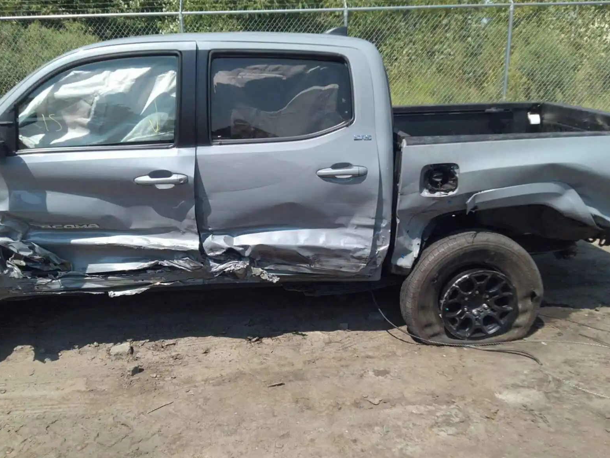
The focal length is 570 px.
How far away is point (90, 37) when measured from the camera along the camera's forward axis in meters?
10.4

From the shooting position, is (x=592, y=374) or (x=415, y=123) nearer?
(x=592, y=374)

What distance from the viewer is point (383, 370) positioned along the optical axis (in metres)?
3.72

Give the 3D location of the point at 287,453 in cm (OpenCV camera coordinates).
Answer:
(-9, 118, 297)

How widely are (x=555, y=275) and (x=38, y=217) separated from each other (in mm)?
4259

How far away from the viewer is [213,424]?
10.5ft

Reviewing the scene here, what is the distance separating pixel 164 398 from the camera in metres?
3.44

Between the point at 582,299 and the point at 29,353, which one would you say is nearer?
the point at 29,353

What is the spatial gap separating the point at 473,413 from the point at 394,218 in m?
1.28

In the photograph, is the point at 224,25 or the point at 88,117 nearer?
the point at 88,117

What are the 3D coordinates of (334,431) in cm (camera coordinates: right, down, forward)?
(16, 112, 313)

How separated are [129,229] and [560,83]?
28.9ft

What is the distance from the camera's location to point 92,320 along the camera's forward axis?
4.37m

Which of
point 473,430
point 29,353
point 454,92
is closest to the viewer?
point 473,430

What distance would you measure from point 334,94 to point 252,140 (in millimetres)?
606

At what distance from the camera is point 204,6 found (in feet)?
40.5

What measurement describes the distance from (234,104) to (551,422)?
2.63 metres

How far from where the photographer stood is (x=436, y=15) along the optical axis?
996 cm

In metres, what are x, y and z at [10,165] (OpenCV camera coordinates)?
(-1.77, -0.38, 3.42)

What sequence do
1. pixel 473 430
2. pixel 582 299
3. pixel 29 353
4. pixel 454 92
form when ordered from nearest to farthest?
pixel 473 430
pixel 29 353
pixel 582 299
pixel 454 92

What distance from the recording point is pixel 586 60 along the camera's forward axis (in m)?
9.93

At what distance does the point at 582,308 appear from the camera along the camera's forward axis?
180 inches

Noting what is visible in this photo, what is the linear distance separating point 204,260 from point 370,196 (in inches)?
45.0
